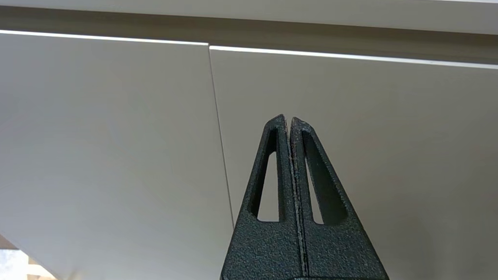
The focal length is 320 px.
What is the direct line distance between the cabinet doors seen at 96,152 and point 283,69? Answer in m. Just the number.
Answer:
0.289
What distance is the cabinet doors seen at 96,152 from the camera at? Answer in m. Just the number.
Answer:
0.438
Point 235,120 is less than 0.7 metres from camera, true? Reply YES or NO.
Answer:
YES
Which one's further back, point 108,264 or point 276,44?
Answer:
point 108,264
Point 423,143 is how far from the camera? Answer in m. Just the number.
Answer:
0.333
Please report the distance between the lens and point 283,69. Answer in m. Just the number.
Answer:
0.298
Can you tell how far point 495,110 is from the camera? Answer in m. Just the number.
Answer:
0.289
